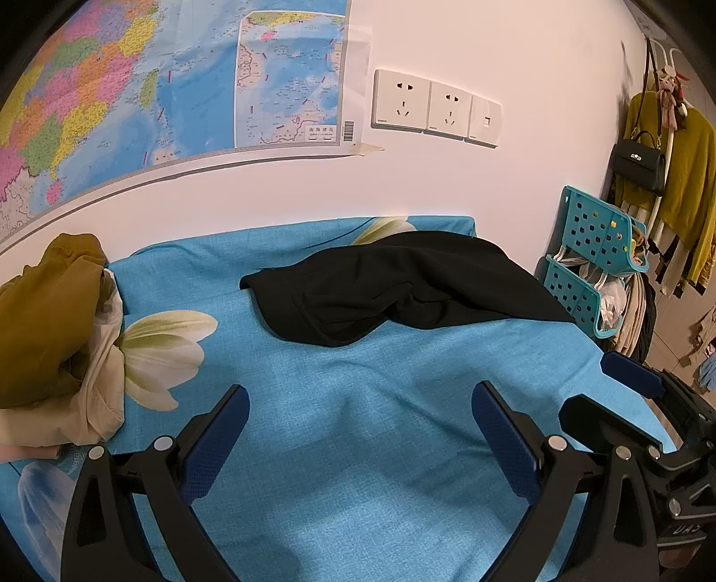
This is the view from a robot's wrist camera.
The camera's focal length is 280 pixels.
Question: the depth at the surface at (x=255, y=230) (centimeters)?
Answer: approx. 35.4 cm

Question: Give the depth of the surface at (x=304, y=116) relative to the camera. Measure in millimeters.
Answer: approx. 286 mm

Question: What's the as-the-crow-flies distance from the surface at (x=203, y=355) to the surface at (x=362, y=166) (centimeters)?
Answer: approx. 32.2 cm

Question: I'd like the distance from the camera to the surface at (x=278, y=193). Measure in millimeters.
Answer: approx. 343 mm

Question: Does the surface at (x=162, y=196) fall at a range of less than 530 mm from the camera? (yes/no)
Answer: yes

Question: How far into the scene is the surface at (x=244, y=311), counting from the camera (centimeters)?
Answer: approx. 28.1 cm

